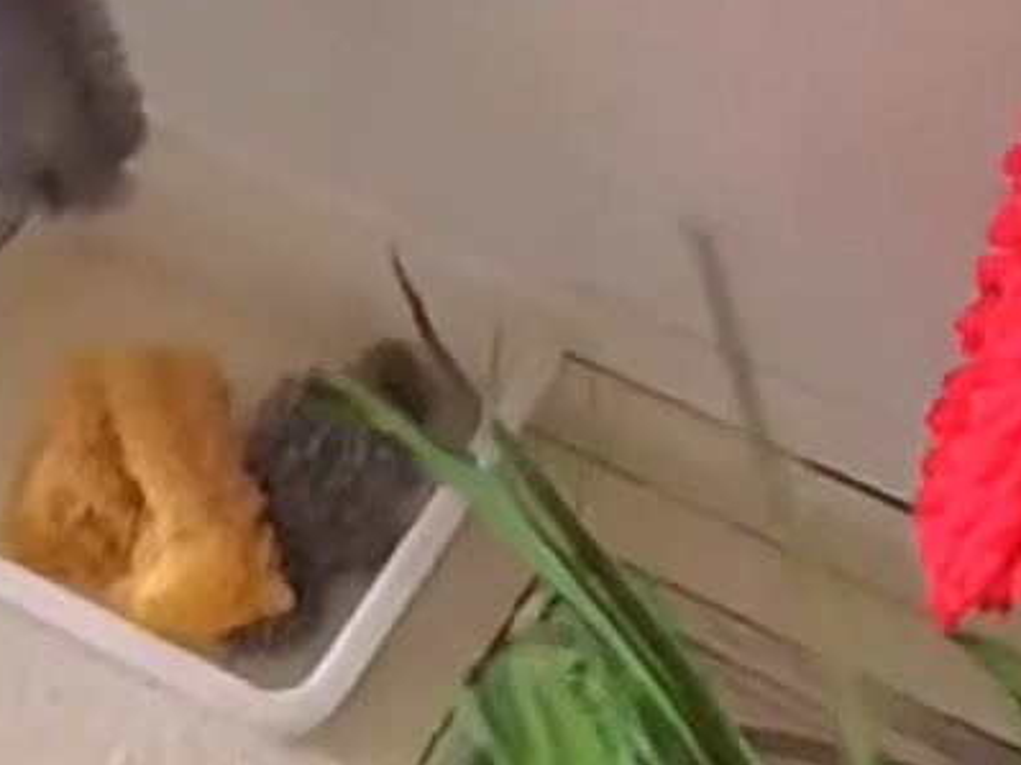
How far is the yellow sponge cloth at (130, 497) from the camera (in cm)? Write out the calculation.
Opposite edges: (180, 346), (180, 646)
True span ≈ 11.4 cm
Span in the image = 646 - 346 = 300 px
Focal length ≈ 1770 px
Depth = focal length × true span / span in the image = 1770 × 11.4 / 300 = 67.3 cm
